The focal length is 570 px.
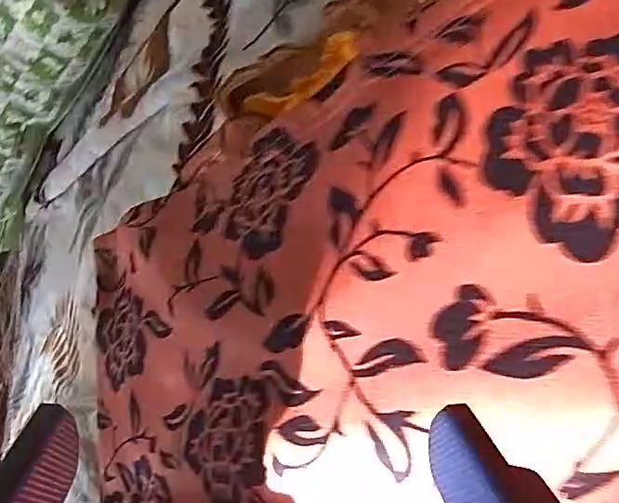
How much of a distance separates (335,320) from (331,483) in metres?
0.065

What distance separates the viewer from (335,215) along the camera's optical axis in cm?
24.3

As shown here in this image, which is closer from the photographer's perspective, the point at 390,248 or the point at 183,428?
the point at 390,248

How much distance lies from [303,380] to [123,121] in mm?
377

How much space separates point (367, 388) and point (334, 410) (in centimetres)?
1.9

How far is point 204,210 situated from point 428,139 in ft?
0.573

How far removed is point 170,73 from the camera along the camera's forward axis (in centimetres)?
47.5

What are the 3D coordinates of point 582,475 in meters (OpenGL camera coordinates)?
(0.079, -0.063, -0.141)

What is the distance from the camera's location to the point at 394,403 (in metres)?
0.188

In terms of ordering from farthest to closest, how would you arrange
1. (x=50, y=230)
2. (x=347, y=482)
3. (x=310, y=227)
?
1. (x=50, y=230)
2. (x=310, y=227)
3. (x=347, y=482)

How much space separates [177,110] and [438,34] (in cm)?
29.4

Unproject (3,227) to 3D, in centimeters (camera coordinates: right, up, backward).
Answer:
(-44.9, 3.6, -75.4)

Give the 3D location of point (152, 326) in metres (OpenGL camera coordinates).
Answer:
(-0.101, -0.049, -0.357)

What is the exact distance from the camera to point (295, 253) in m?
0.259

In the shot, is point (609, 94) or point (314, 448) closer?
point (609, 94)

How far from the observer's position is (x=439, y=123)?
208mm

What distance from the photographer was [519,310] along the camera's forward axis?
167mm

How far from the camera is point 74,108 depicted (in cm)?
67.3

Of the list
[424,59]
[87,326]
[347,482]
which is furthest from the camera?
[87,326]

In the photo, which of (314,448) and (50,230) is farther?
(50,230)

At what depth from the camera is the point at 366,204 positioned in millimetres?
230

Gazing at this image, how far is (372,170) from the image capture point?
0.756 feet

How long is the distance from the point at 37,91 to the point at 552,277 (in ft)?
1.972
